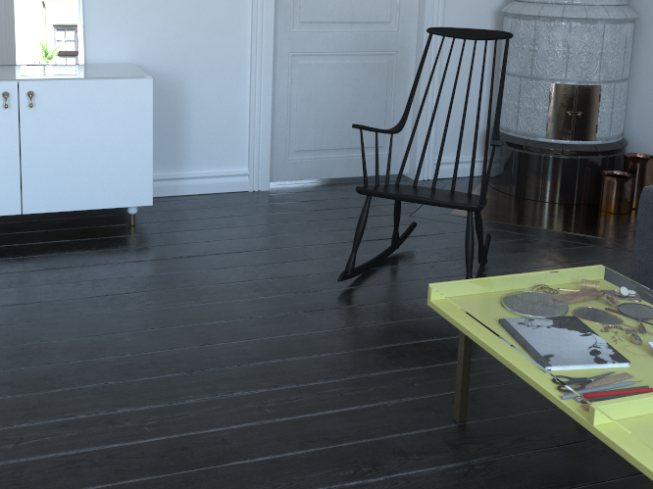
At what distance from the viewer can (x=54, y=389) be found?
2.65m

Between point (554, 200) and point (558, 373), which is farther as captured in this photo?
point (558, 373)

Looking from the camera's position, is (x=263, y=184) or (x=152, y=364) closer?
(x=152, y=364)

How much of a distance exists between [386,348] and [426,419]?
461 mm

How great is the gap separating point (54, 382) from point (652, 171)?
344cm

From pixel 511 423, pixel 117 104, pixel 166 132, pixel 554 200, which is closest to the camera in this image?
pixel 511 423

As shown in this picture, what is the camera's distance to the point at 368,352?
301 cm

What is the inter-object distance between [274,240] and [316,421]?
1591mm

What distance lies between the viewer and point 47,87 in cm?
372

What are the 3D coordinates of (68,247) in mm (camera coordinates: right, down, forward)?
(-1152, 15, 3830)

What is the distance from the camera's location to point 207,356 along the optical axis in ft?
9.55

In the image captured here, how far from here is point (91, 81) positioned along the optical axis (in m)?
3.79

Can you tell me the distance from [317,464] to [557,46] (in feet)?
10.1

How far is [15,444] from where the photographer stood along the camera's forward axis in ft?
7.76

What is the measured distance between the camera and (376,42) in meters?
4.93

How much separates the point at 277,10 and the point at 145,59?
793 mm

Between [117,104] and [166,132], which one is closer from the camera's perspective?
[117,104]

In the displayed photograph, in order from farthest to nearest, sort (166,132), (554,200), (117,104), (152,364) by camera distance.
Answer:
(554,200), (166,132), (117,104), (152,364)

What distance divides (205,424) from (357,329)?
2.70 ft

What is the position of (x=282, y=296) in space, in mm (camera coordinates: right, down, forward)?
(-172, 199, 3429)

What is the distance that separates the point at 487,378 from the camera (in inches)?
113

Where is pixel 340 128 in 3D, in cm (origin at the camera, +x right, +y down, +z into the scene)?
(8, -67, 502)

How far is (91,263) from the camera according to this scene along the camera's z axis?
12.0ft
